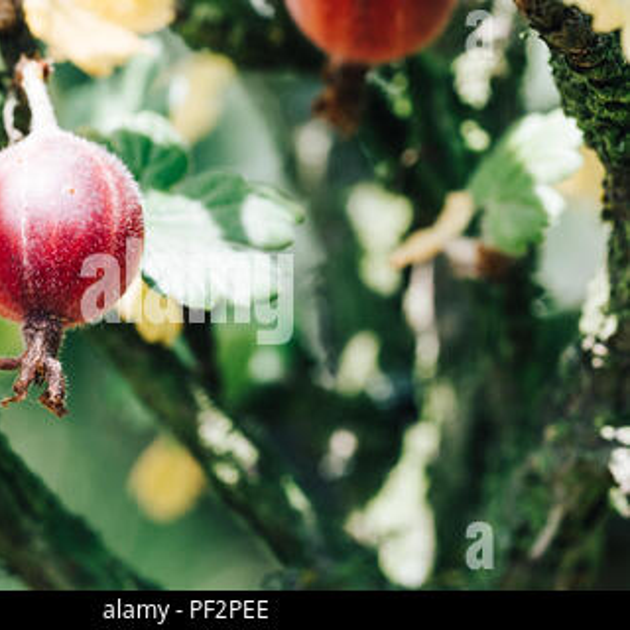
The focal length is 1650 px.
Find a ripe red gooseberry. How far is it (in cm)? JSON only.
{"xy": [48, 239], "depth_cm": 15.4}
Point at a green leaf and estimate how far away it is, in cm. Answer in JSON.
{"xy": [203, 256], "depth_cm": 17.0}
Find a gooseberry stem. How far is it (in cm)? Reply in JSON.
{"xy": [36, 93], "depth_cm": 16.5}
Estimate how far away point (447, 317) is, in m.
0.24
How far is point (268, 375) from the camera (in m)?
0.25
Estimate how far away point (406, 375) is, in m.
0.25
